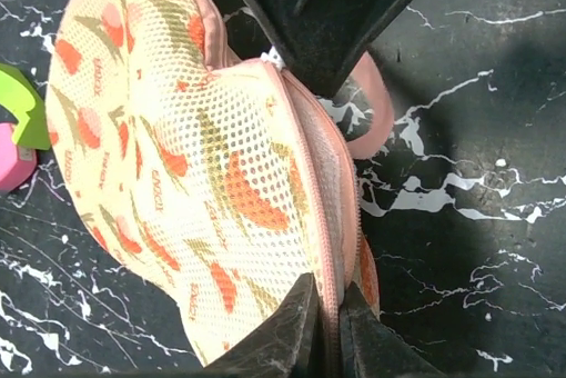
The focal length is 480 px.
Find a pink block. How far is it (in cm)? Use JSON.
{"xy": [3, 161], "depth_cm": 35.7}
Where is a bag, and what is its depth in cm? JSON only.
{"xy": [202, 150], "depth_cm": 17.1}
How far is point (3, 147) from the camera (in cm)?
35.6
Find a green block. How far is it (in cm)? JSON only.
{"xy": [0, 81], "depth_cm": 36.1}
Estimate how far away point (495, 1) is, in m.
0.222
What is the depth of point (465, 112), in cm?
22.9
